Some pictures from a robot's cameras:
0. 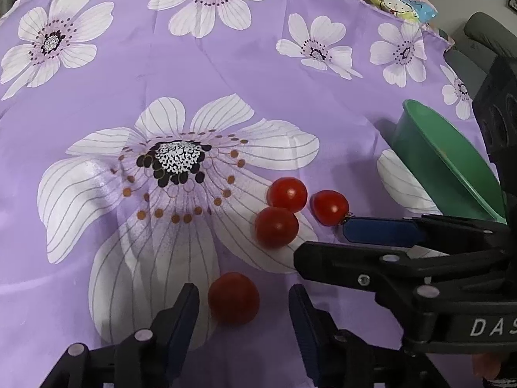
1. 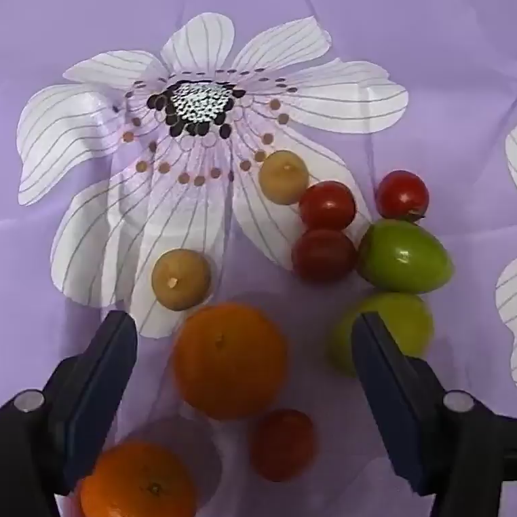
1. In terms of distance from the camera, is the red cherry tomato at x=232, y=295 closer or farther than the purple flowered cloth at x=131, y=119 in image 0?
Closer
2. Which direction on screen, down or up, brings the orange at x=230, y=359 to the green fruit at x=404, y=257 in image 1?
Up
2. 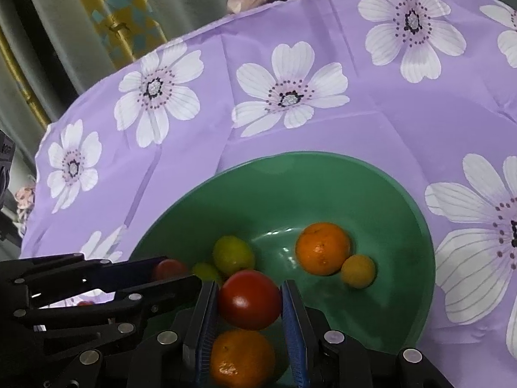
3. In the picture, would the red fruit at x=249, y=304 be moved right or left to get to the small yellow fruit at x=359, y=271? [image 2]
Right
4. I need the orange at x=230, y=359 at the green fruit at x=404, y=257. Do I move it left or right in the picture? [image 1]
Right
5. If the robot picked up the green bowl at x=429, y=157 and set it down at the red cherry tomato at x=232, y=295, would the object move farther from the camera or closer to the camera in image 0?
Closer
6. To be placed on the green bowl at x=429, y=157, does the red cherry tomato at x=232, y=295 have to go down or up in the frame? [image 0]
Up
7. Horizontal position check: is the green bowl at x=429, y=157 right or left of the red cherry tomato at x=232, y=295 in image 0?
Right
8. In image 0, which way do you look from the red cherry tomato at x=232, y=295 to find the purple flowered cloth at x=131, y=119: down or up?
Up
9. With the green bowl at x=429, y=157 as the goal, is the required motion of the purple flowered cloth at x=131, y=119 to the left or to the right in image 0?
Right
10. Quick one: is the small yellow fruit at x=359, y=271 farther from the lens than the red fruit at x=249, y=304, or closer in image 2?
Farther
